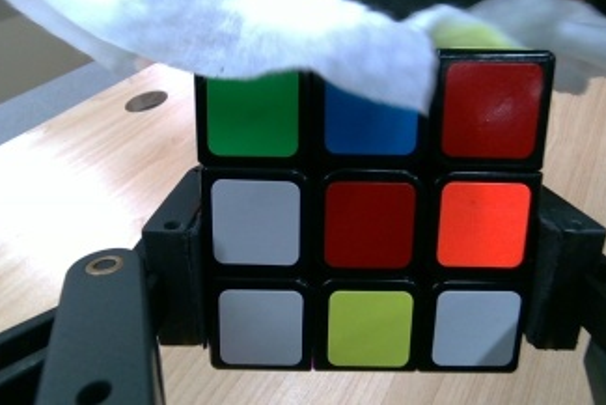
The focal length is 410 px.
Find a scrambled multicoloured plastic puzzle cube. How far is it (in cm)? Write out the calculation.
Position in the image: (371, 198)
Edge pixels: (202, 210), (536, 210)
Apparent size = 536 − 202 = 334 px
Real size ≈ 6.3 cm
Distance from the camera = focal length × real size / apparent size = 410 × 6.3 / 334 = 7.7 cm
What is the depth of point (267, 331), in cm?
8.2
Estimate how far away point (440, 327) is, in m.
0.080
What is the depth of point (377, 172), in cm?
7.5
